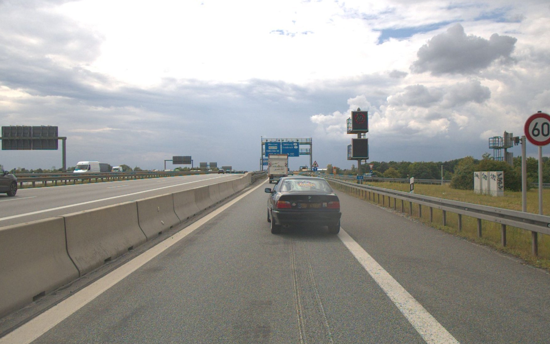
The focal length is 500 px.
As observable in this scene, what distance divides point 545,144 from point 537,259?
3749 millimetres

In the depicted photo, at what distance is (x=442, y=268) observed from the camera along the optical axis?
7.93 metres

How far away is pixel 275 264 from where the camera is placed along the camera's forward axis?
8.17 m

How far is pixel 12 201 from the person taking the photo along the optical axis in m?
22.7

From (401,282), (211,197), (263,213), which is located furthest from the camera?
(211,197)

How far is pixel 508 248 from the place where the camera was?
33.3 feet

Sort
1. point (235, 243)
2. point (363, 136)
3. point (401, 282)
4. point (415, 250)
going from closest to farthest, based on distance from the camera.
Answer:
point (401, 282), point (415, 250), point (235, 243), point (363, 136)

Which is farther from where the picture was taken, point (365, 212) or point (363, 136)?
point (363, 136)

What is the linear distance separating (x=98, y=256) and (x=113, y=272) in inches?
24.2

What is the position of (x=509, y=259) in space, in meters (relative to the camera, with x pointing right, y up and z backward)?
(4.11, -1.47, -8.78)

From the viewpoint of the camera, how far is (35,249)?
6.10m

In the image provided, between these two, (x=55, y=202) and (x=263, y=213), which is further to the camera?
(x=55, y=202)

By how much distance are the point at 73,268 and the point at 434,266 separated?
545 centimetres

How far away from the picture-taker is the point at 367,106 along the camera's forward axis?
43290 millimetres

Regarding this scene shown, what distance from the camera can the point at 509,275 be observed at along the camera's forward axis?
7.38 m

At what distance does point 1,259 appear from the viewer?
5355 mm

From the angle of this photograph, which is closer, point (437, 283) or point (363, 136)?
point (437, 283)

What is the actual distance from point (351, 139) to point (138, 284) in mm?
37724

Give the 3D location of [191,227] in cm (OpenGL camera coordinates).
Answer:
(-220, -140, -1320)

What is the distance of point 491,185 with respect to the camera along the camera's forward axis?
125 feet

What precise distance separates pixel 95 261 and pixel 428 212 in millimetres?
13289

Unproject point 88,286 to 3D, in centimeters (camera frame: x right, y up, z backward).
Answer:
(-242, -142, -652)

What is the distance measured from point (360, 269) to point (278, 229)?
155 inches
